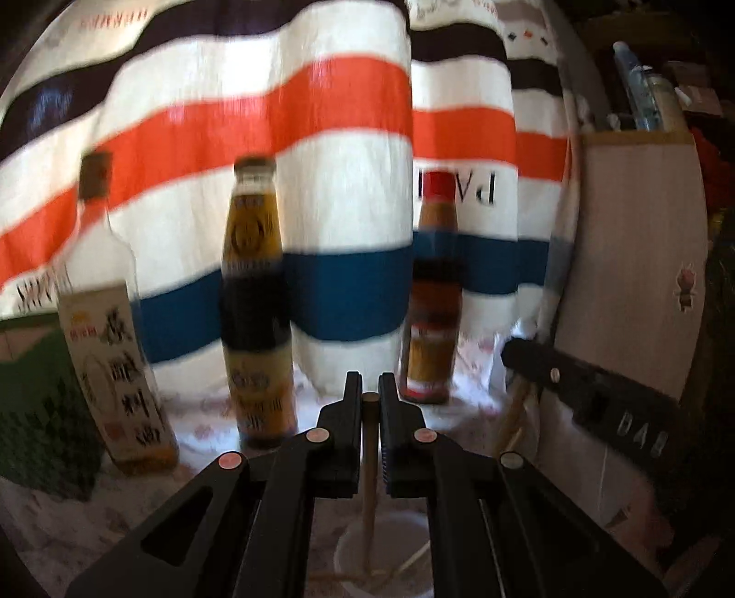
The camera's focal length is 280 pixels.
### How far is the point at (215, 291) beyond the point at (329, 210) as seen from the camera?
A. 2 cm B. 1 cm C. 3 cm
C

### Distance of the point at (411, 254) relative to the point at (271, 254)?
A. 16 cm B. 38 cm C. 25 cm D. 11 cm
D

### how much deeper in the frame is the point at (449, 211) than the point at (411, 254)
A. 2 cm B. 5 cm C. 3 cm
B

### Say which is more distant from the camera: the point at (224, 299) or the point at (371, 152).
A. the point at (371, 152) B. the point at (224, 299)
B

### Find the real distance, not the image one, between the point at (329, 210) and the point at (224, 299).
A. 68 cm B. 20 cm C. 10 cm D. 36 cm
C

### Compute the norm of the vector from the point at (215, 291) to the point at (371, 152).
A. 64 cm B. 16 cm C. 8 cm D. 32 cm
B

